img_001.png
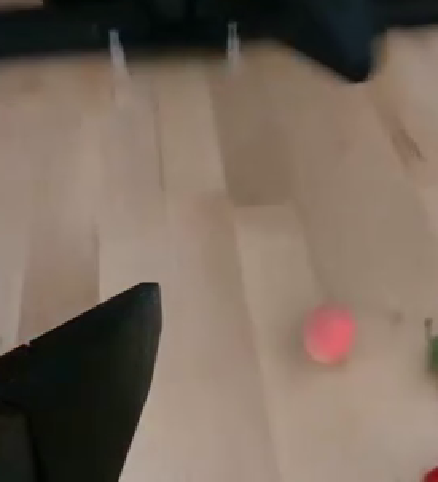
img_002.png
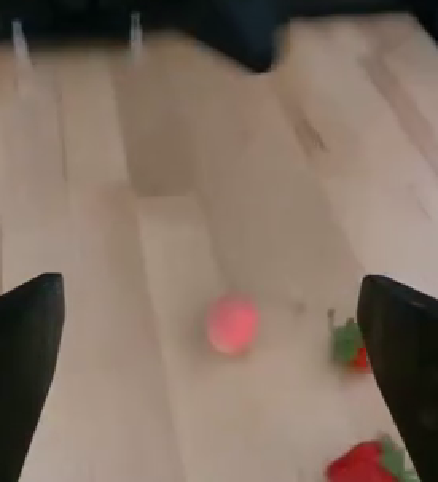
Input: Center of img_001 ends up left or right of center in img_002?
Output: Left
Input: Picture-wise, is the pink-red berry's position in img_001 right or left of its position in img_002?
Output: Right
